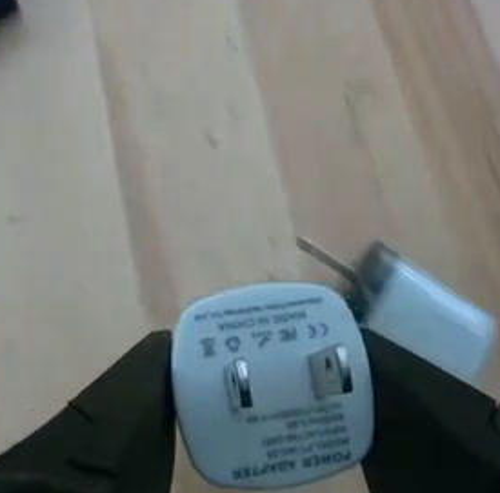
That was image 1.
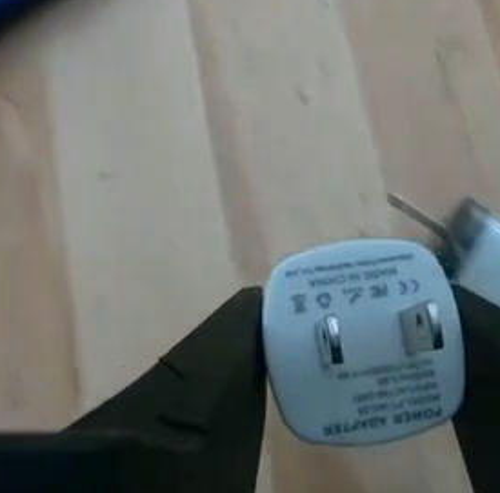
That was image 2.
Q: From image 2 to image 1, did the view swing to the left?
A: no
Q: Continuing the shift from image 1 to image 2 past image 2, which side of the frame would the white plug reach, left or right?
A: right
